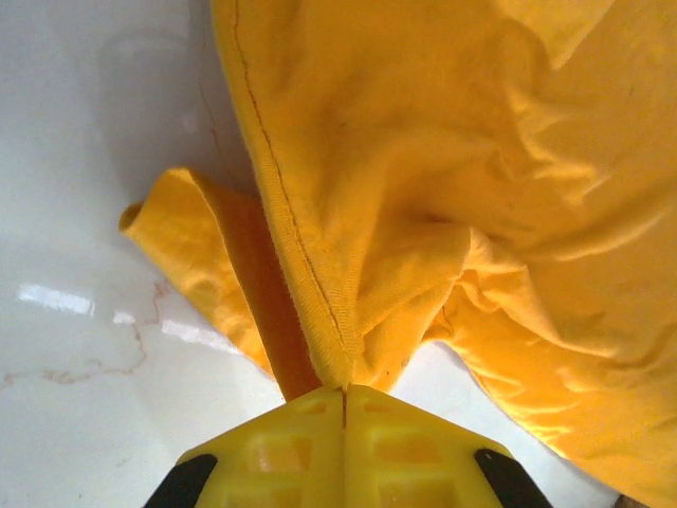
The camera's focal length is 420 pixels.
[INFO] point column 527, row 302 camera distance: 0.257 metres
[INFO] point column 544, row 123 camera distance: 0.219 metres
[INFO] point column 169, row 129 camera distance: 0.163 metres
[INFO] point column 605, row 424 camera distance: 0.369 metres
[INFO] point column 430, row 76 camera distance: 0.198 metres
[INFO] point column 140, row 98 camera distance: 0.156 metres
